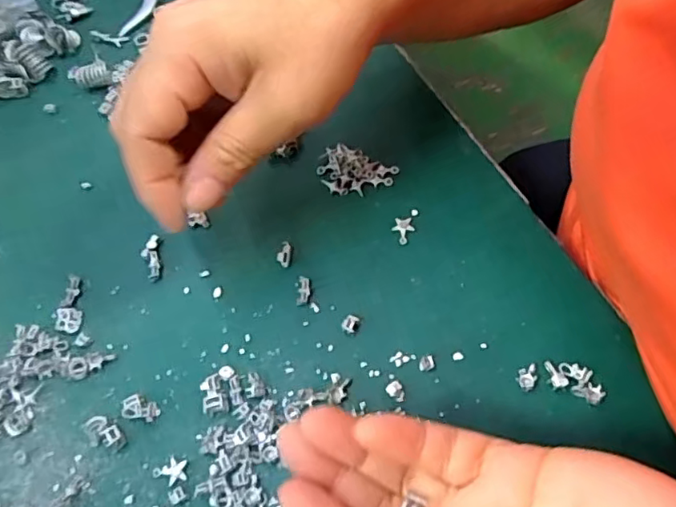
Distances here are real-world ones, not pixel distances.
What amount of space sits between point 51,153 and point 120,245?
81 mm

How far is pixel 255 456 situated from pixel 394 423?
0.247 feet

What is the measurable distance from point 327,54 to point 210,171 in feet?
0.21

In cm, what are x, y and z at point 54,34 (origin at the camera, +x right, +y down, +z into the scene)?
(-17.0, -13.3, 35.8)

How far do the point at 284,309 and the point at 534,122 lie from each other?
1.01 metres

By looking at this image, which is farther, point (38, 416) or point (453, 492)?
point (38, 416)

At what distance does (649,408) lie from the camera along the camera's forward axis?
0.22m

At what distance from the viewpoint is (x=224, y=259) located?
0.28 metres

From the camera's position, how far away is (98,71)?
343 mm

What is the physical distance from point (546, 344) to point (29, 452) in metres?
0.22

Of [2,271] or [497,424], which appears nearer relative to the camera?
[497,424]

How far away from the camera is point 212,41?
0.647 ft

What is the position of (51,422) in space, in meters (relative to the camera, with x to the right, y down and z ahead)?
(-0.120, 0.071, 0.259)

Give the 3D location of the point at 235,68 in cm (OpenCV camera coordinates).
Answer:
(-3.6, -6.5, 20.5)

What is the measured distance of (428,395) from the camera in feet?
0.80

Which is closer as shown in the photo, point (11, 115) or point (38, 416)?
point (38, 416)

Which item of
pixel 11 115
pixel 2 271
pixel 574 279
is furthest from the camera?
pixel 11 115

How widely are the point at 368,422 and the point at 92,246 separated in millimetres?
180

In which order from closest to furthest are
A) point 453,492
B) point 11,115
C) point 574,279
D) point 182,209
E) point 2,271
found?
1. point 453,492
2. point 182,209
3. point 574,279
4. point 2,271
5. point 11,115

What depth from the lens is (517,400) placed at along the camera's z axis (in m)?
0.24

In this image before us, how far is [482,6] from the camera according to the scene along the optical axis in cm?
26.8

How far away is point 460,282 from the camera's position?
0.864 feet

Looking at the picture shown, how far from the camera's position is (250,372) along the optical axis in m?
0.26
